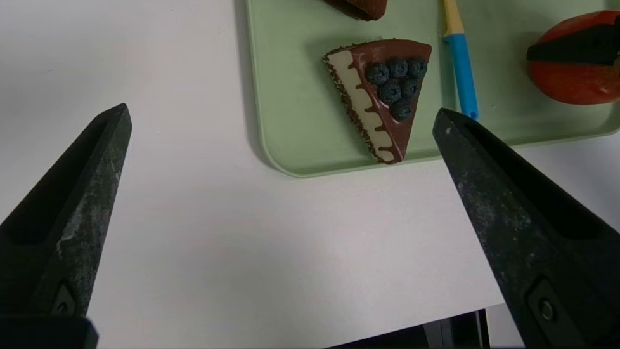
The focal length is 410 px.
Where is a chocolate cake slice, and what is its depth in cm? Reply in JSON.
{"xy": [376, 68], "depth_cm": 28.3}
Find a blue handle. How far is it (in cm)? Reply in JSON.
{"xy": [455, 39], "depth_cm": 34.5}
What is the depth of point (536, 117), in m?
0.38
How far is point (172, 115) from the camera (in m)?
0.30
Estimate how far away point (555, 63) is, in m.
0.34
